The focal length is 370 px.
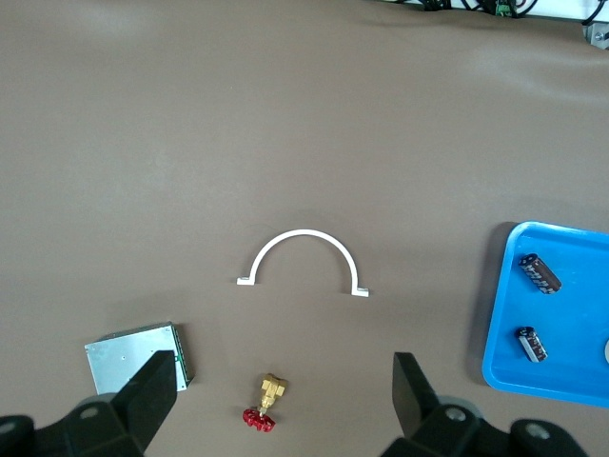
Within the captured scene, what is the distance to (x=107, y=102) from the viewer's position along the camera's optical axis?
21.82 inches

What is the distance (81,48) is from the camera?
1.804 feet

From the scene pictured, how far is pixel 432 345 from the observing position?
58.4 centimetres

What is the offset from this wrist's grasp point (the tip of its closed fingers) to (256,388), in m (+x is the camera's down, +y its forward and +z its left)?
(0.184, 0.415, 0.070)

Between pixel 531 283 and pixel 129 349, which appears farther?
pixel 531 283

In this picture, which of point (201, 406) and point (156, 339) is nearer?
point (156, 339)

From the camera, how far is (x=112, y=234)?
56.2 centimetres

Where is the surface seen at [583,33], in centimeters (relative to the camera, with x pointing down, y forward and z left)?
(-30.9, 57.1, -43.0)

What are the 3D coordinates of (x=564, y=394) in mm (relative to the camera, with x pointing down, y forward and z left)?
(249, 562, -396)

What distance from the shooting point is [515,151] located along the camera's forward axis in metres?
0.575

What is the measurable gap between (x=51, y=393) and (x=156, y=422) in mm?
583

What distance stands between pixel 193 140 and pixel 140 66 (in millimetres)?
137

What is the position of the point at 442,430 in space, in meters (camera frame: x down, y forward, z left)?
(0.053, 0.098, -0.036)

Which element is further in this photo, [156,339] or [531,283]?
[531,283]

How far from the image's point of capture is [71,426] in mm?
99

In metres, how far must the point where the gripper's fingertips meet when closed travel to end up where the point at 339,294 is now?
0.418

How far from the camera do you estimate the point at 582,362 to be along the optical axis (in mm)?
591

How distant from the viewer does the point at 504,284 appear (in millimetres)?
550

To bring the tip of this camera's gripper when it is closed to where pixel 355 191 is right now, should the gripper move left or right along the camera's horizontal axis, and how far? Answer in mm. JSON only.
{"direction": "right", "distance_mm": 84}

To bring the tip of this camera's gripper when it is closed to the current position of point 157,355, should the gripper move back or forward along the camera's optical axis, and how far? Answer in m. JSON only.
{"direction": "back", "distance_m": 0.020}

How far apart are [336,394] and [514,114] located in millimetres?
522

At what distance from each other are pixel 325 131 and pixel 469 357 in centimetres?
42.4

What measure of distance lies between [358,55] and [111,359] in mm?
583

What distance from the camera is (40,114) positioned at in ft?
1.810

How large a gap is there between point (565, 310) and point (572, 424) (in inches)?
7.37
